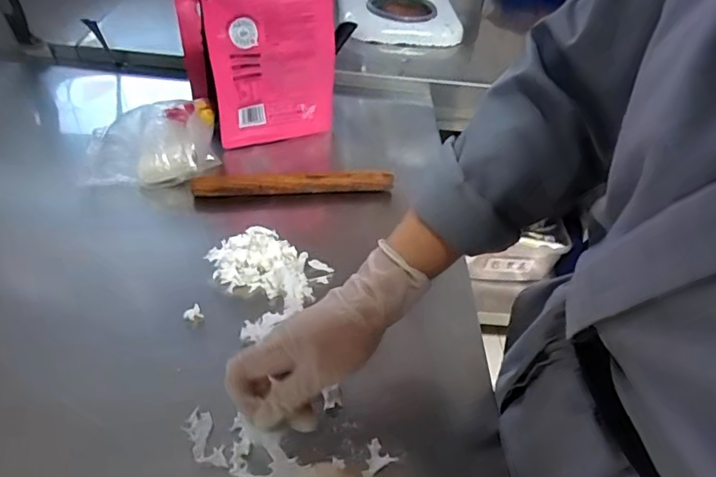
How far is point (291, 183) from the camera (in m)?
0.589
